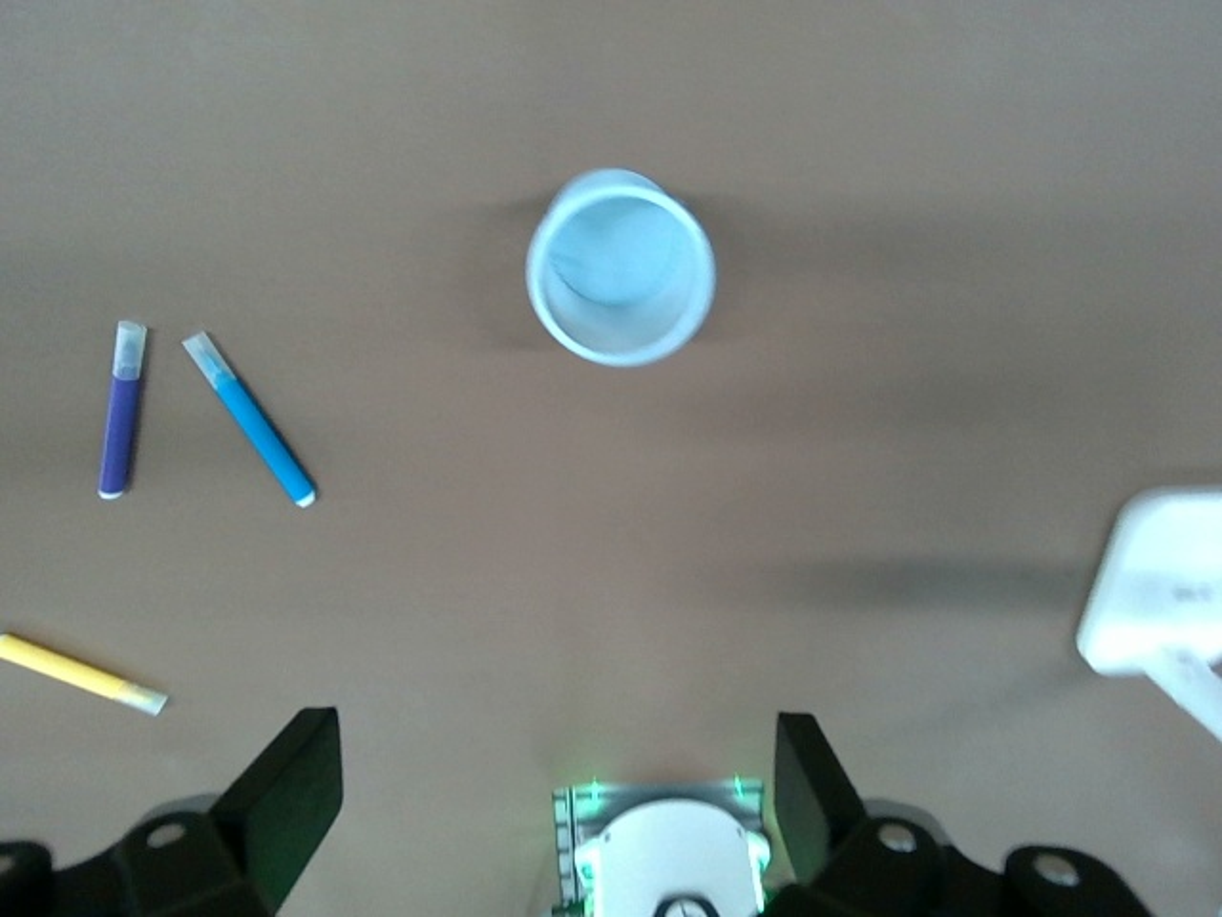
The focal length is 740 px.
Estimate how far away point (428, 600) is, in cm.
57.2
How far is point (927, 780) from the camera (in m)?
0.69
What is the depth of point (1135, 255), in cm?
46.5
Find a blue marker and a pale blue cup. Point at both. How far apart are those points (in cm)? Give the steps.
Blue marker: at (201, 348), depth ≈ 46.9 cm
Pale blue cup: at (621, 272), depth ≈ 45.6 cm
Difference across the image ≈ 27.2 cm
Depth difference = 46.9 − 45.6 = 1.3 cm
Distance = √(difference across the image² + depth difference²) = √(27.2² + 1.3²) = 27.2 cm
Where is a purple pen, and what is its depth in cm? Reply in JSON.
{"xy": [128, 339], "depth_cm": 46.3}
